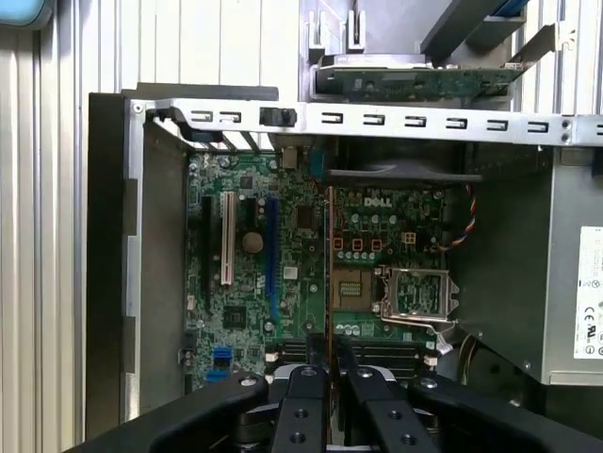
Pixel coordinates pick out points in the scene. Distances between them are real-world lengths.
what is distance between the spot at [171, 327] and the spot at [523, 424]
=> Approximately 29.7 centimeters
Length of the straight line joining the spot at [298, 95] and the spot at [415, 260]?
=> Approximately 19.5 centimeters
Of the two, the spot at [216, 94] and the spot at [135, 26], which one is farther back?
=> The spot at [135, 26]
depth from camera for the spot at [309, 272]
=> Approximately 35.8 centimeters
